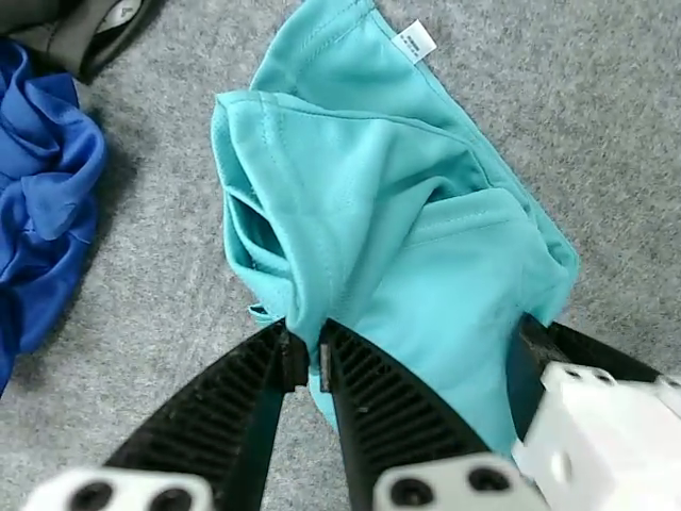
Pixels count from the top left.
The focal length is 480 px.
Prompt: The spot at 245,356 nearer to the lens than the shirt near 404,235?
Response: yes

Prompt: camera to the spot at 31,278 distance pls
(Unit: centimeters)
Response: Its depth is about 21.7 cm.

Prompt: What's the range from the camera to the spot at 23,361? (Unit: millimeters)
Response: 248 mm from the camera.

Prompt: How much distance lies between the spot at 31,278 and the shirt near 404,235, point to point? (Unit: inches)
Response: Close to 6.6 in.

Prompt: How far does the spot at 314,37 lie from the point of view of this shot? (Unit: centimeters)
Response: Approximately 18.7 cm.

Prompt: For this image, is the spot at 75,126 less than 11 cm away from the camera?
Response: no

